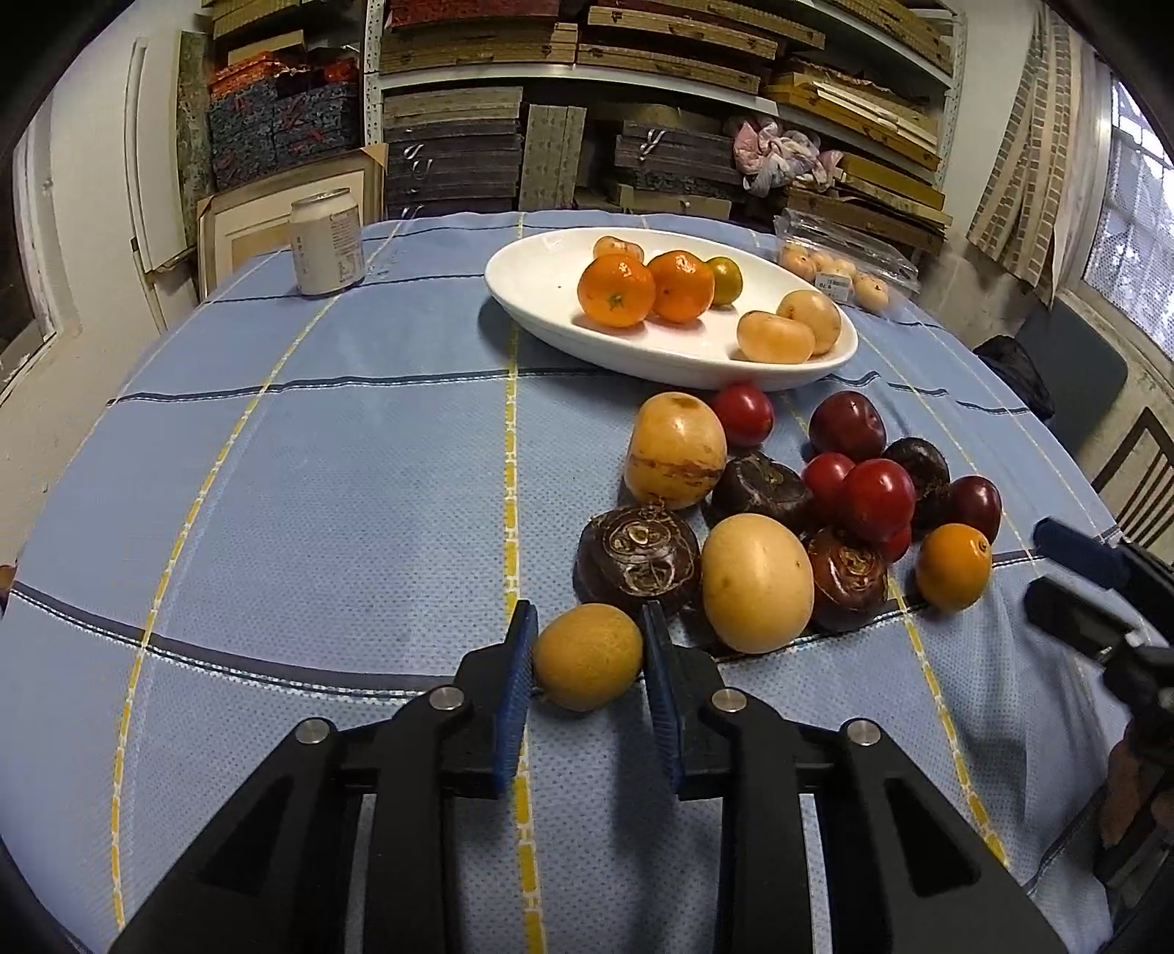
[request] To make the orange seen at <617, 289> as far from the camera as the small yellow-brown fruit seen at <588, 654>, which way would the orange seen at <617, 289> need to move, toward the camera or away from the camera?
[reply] Toward the camera
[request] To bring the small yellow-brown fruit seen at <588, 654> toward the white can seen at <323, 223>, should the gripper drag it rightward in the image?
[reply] No
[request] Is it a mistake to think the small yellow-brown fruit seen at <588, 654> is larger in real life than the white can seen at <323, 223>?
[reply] Yes
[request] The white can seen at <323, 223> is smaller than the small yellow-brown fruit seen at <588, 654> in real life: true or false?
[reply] False
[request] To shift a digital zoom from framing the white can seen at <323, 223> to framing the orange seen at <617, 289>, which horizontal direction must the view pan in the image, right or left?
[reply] Right
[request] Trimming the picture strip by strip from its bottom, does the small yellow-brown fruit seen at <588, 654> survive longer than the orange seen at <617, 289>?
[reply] No
